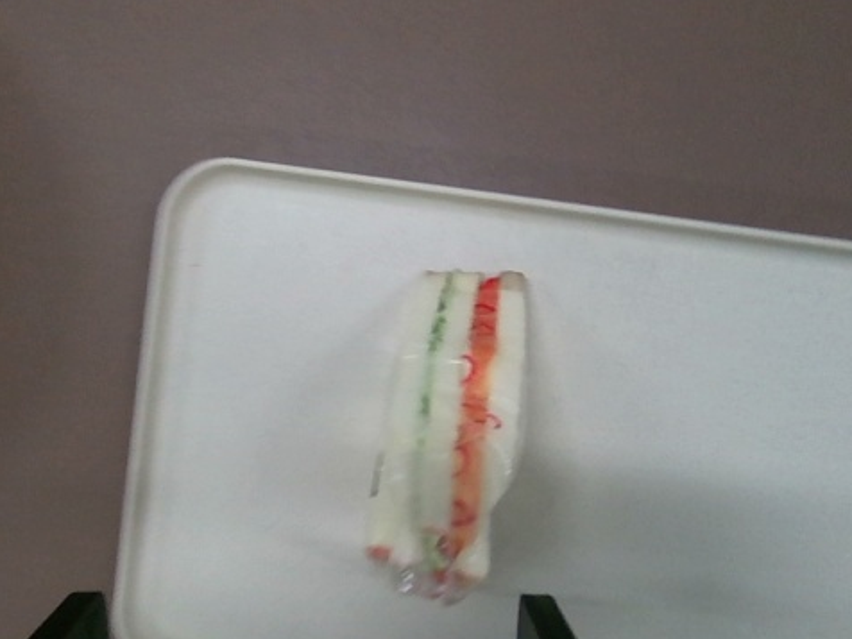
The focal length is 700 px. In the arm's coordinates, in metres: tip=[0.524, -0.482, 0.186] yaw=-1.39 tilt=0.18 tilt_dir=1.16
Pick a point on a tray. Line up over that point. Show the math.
Tray: pixel (724, 459)
Where the gripper would land: (375, 502)
Offset right in the image ~ 0.150 m
Offset up in the image ~ 0.004 m
Image right, in the arm's axes = (cos(yaw), sin(yaw)) = (cos(-1.39), sin(-1.39)) = (0.180, -0.984)
Image up, in the arm's axes = (-sin(yaw), cos(yaw)) = (0.984, 0.180)
Move = offset right * image right + offset up * image up = 0.150 * (0.180, -0.984) + 0.004 * (0.984, 0.180) = (0.031, -0.147) m
Goal = tip + move = (0.524, -0.482) + (0.031, -0.147) = (0.555, -0.629) m
Distance to move = sqrt(0.031**2 + (-0.147)**2) = 0.150 m
Lined up already (within 0.02 m)? 0.150 >= 0.02, so no
